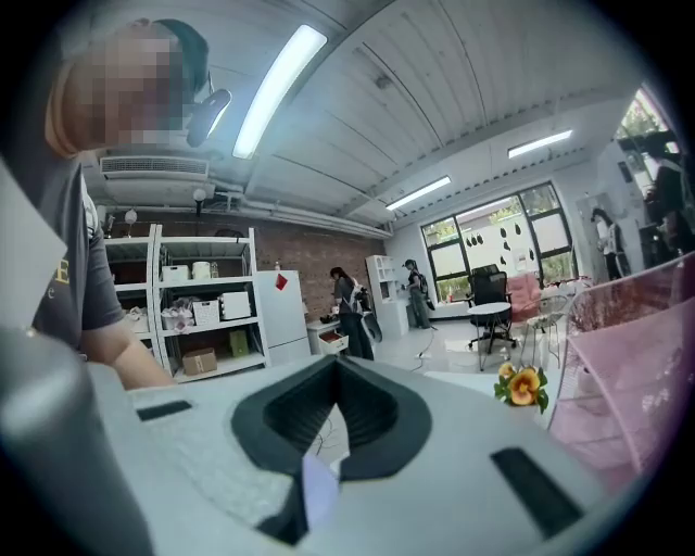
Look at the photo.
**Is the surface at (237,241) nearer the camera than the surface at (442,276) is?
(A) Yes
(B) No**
A

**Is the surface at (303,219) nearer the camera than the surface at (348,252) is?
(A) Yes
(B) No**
A

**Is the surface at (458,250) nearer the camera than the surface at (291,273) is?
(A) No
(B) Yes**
A

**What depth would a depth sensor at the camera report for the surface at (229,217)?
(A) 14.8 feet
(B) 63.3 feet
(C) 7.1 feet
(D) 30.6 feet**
C

